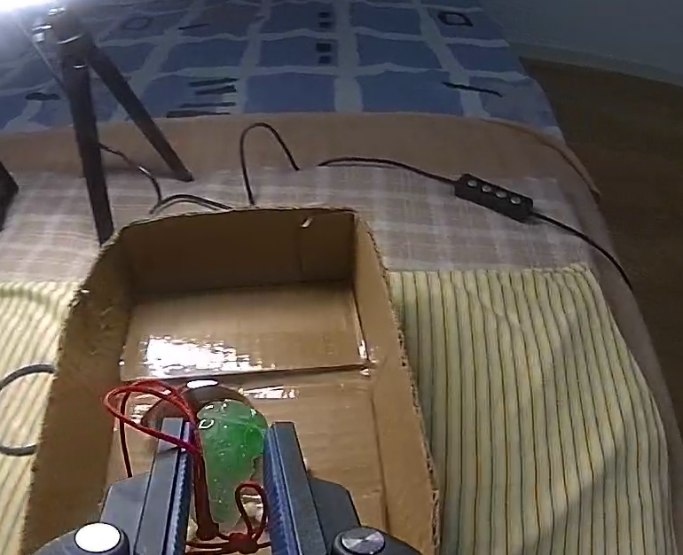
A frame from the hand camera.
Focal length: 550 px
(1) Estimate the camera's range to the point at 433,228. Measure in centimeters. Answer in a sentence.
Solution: The estimated depth of the point at 433,228 from the camera is 43.8 cm.
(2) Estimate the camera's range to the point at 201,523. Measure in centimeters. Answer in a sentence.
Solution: The estimated depth of the point at 201,523 from the camera is 10.7 cm.
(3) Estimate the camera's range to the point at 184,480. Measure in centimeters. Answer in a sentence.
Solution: The estimated depth of the point at 184,480 from the camera is 9.7 cm.
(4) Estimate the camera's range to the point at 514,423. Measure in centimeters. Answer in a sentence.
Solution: The estimated depth of the point at 514,423 from the camera is 30.6 cm.
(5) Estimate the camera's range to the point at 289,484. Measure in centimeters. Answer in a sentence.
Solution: The estimated depth of the point at 289,484 from the camera is 9.6 cm.
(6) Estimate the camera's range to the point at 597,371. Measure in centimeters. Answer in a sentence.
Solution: The estimated depth of the point at 597,371 from the camera is 33.0 cm.
